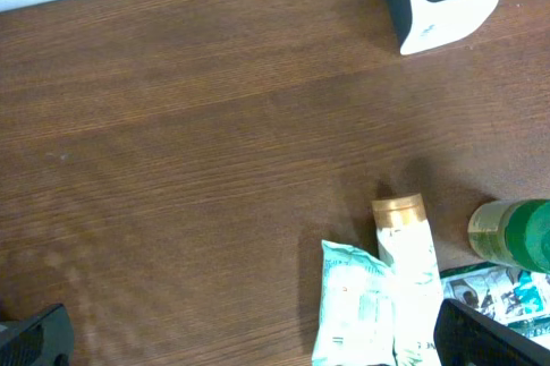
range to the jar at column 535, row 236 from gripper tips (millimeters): 325
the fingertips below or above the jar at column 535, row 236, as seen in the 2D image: below
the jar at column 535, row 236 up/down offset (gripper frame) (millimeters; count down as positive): 100
